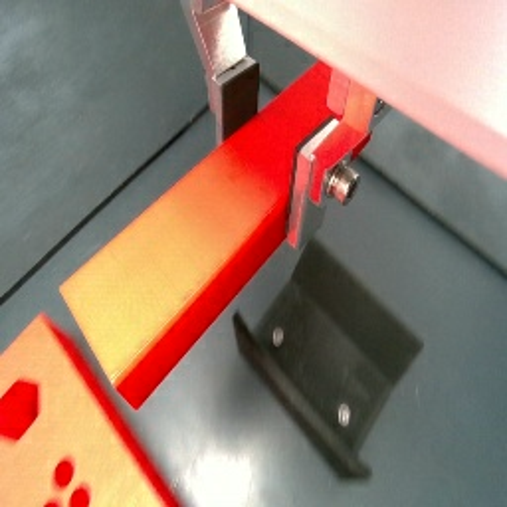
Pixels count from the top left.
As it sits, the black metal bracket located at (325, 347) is 6.5 cm tall.
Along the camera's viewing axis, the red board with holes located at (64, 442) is 22.8 cm out.
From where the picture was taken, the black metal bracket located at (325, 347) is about 28.8 cm away.
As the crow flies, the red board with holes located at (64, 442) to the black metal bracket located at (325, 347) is 22.1 cm.
